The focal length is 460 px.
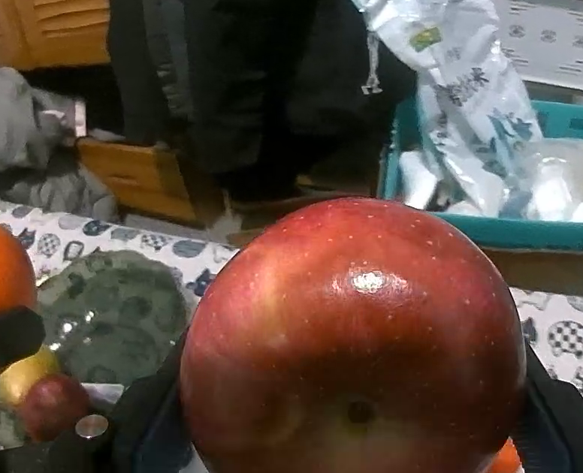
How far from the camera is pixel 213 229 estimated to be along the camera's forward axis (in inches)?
42.50

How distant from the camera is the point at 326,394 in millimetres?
79

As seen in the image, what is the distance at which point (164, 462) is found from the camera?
0.280 feet

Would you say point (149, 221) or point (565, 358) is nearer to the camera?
point (565, 358)

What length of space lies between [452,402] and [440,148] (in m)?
0.539

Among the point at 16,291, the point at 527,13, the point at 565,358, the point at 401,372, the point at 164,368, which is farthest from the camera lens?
the point at 527,13

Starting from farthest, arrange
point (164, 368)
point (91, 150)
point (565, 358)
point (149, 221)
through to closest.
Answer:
point (149, 221), point (91, 150), point (565, 358), point (164, 368)

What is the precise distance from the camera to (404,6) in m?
0.479

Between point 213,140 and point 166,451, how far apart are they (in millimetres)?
620

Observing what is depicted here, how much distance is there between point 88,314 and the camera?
1.577 feet

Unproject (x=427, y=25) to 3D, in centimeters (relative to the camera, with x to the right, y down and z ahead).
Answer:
(15.3, -24.6, 48.4)

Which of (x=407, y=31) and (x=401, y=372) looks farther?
(x=407, y=31)

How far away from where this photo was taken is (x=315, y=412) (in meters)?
0.080

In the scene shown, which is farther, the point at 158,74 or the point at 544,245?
the point at 158,74

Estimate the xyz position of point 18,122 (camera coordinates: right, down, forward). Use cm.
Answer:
(-58.1, -22.9, 83.3)

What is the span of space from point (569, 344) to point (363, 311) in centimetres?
36.6

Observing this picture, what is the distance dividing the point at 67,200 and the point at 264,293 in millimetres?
1049

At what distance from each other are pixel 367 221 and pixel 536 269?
0.534 metres

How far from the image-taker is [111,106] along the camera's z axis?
1.066 m

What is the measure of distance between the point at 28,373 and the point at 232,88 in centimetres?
44.5

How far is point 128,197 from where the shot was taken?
109.0cm

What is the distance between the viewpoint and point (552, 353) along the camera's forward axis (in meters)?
0.352

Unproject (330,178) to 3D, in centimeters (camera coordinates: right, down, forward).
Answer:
(8.0, -12.0, 94.8)
